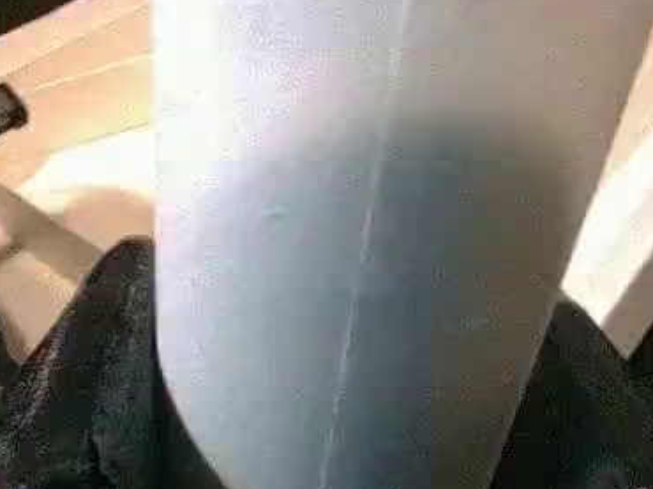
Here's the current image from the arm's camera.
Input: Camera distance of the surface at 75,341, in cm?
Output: The surface at 75,341 sits about 7.0 cm away.
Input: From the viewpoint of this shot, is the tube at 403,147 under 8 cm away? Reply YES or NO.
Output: YES
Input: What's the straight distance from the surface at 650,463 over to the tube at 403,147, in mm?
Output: Roughly 39 mm in a straight line.
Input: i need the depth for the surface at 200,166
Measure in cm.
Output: The surface at 200,166 sits about 5.6 cm away.
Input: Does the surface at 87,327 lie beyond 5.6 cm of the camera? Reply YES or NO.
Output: YES
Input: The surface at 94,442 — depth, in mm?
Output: The camera is 61 mm from the surface at 94,442.
